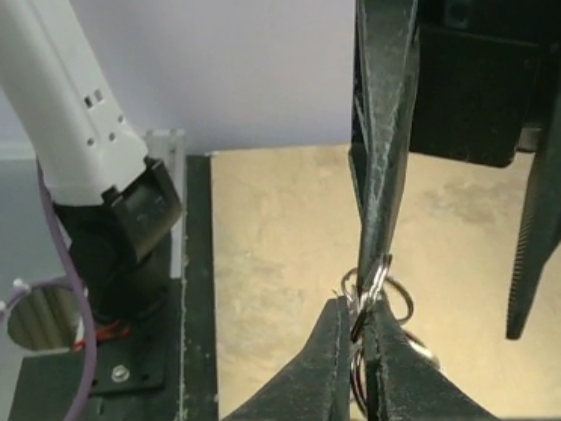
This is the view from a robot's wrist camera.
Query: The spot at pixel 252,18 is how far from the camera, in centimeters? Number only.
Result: 70.5
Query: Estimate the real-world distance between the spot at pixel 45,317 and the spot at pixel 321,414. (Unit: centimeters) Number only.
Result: 53.9
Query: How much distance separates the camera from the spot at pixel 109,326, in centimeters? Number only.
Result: 53.4
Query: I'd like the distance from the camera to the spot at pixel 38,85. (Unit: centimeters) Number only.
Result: 40.1
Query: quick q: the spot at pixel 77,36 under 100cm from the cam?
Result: yes
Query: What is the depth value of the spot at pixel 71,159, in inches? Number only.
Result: 16.9
